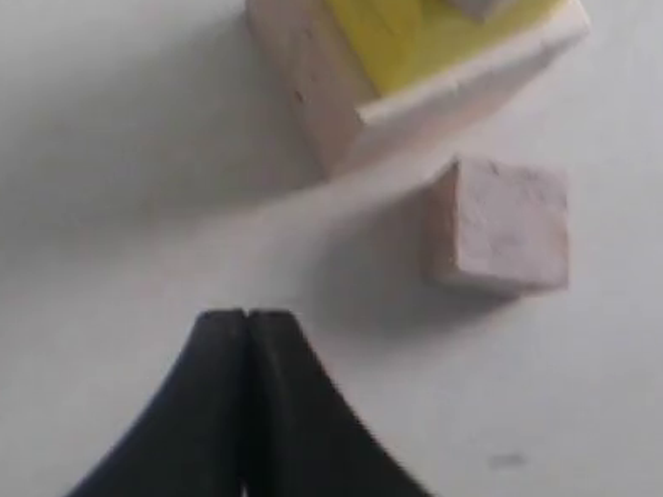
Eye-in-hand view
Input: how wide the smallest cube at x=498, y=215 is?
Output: Best guess: 5 cm.
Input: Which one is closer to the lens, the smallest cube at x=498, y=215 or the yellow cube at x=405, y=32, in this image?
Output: The yellow cube is closest.
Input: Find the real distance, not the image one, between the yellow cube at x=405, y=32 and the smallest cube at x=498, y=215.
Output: My estimate is 9 cm.
